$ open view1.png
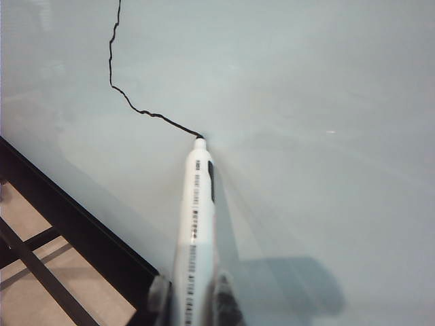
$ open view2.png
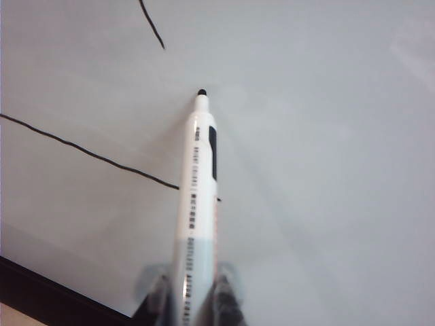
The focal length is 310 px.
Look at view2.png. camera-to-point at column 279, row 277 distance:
20.8 cm
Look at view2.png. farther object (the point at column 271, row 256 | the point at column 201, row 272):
The point at column 271, row 256
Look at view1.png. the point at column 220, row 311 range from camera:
8.0 cm
